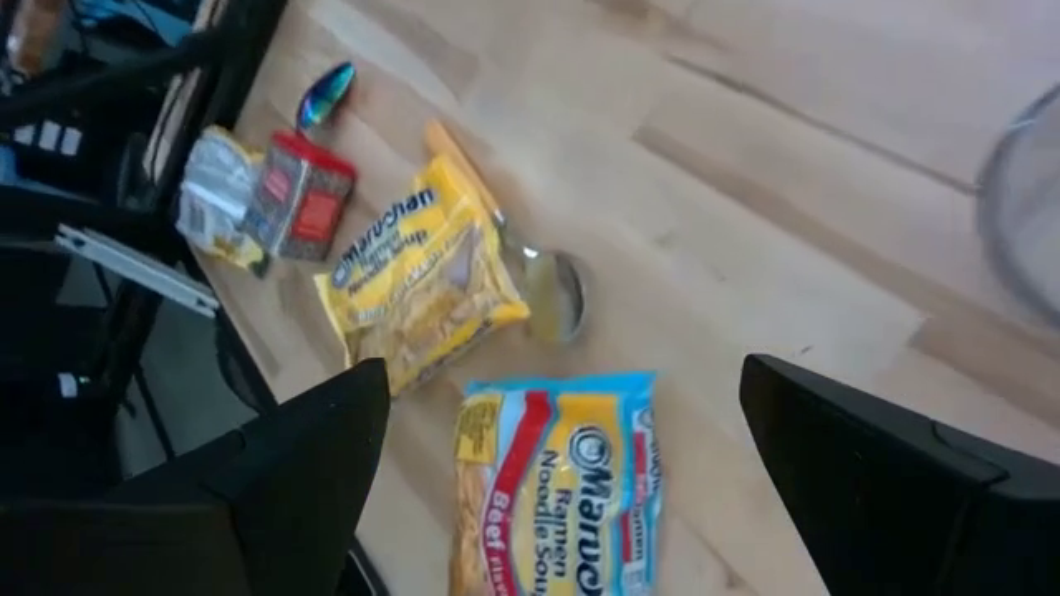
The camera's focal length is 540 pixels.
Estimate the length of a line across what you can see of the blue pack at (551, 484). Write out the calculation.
True size ≈ 9.9 cm
Opposite edges: (459, 484), (660, 484)
Size in the image = 660 - 459 = 201 px
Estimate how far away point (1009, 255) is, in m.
0.190
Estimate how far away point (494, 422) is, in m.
0.272
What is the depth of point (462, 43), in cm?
36.3
